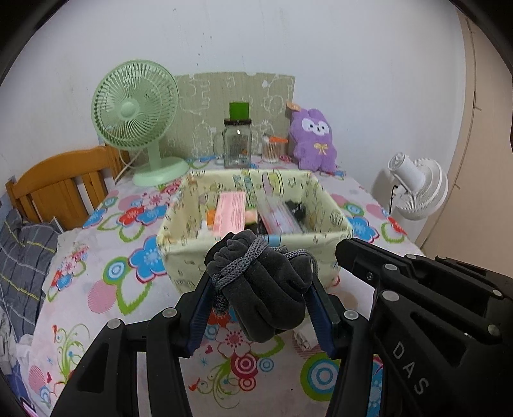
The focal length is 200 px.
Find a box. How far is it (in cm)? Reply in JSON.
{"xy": [182, 252], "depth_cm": 16.2}
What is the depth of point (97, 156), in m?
0.48
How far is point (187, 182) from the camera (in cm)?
26.3
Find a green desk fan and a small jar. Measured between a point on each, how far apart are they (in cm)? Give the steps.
Green desk fan: at (134, 105), depth ~ 28.7 cm
Small jar: at (237, 131), depth ~ 45.4 cm
Difference in the image plane ~ 20.0 cm
Depth difference = 45.4 - 28.7 = 16.7 cm
Total distance = sqrt(difference in the image plane**2 + depth difference**2) = sqrt(20.0**2 + 16.7**2) = 26.1 cm
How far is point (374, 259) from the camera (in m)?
0.09
